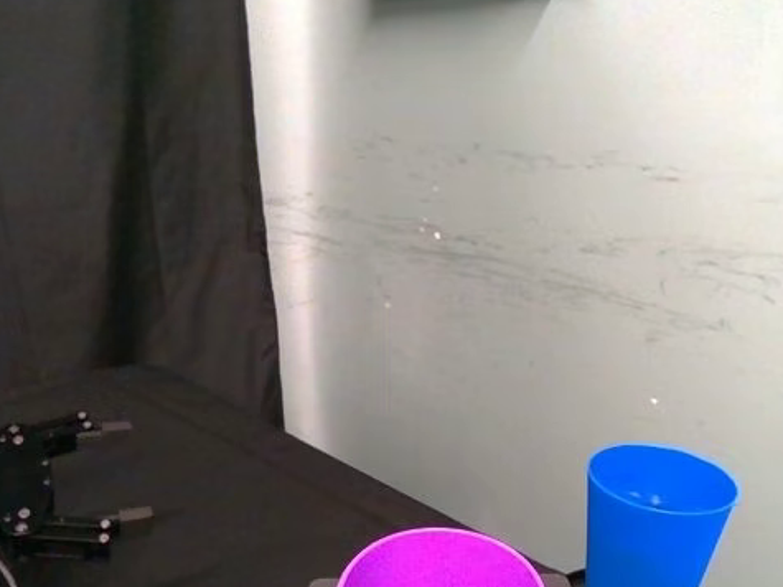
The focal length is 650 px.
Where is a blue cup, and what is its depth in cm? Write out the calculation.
Pixel: (647, 536)
Edges: (588, 521), (704, 571)
Size in pixels = √((704 − 588)² + (571 − 521)²) = 126 px
True size ≈ 5.2 cm
Depth = focal length × true size ÷ size in pixels = 650 × 5.2 ÷ 126 = 26.8 cm
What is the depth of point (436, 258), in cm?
87.3
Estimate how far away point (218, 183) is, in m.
0.914
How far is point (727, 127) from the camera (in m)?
0.601
